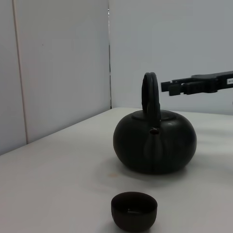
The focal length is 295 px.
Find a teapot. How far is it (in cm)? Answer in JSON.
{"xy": [154, 140], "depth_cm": 42.7}
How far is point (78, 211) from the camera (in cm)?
37.4
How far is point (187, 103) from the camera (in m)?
0.88
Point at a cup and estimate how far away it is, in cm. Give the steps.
Location: (134, 210)
Opposite edges: (111, 212), (156, 212)
Span in pixels = 156 - 111 = 45 px
Physical span ≈ 4.9 cm
Distance = focal length × physical span / span in pixels = 295 × 4.9 / 45 = 32.1 cm
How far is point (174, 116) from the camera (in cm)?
45.9
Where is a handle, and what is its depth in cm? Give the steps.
Location: (151, 97)
Opposite edges: (147, 72), (152, 126)
Span in pixels = √((152 - 147)² + (126 - 72)²) = 54 px
Physical span ≈ 8.5 cm
Distance = focal length × physical span / span in pixels = 295 × 8.5 / 54 = 46.4 cm
